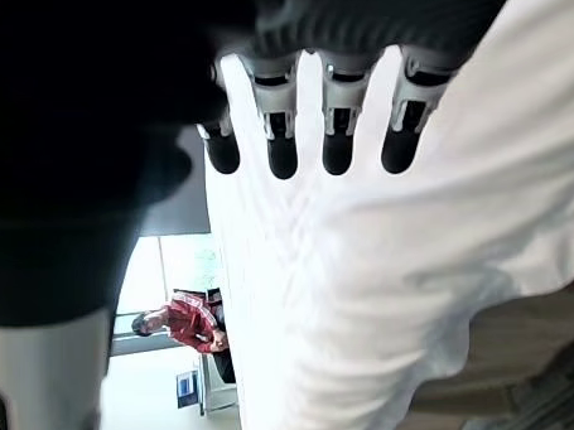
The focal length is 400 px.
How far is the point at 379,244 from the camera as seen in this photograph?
0.953 ft

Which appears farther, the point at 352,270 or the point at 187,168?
the point at 352,270

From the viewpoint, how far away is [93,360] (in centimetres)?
8.0

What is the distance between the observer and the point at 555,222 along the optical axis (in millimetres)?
231

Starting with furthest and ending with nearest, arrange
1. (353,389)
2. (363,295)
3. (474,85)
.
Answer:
(353,389) → (363,295) → (474,85)

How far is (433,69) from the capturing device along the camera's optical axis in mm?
102

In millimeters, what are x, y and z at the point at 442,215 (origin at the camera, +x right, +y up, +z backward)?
(98, 0, -255)

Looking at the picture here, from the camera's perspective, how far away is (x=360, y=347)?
0.36m

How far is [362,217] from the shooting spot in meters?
0.29

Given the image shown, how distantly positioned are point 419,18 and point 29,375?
3.86 inches

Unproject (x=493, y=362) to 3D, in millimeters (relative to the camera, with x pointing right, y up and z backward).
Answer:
(245, -175, -472)

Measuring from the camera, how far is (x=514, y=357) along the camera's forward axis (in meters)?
0.47

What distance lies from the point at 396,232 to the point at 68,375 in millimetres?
236

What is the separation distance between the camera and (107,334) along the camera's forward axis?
0.08m

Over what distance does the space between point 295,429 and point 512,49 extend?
49.7cm

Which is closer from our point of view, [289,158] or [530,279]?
[289,158]

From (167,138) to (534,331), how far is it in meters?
0.49

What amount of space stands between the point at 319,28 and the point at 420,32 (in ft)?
0.07

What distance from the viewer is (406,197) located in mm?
264

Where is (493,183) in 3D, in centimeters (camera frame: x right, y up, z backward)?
(11.5, 1.7, -22.8)

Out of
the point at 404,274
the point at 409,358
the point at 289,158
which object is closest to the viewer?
the point at 289,158

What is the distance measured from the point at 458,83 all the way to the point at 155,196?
0.653ft

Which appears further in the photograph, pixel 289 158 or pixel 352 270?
pixel 352 270
